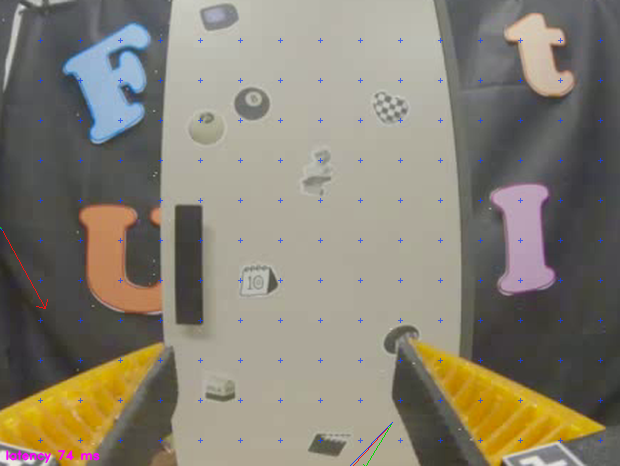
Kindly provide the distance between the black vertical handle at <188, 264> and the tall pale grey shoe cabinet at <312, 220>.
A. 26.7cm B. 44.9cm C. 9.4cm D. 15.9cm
D
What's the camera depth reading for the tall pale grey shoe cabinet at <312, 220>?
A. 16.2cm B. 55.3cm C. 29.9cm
B
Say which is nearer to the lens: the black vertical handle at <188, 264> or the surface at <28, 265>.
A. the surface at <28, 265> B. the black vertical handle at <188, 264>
B
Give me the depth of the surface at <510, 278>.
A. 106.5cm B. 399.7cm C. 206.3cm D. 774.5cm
A
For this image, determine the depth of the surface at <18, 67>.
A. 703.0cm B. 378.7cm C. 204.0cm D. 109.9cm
D
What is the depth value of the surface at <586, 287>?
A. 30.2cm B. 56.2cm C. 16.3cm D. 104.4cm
D
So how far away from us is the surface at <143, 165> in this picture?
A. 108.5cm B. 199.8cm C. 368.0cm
A
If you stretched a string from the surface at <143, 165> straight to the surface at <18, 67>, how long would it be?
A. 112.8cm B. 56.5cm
B
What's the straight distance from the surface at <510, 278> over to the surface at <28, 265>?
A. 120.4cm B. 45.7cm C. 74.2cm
A
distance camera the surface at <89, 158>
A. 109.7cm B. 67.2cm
A
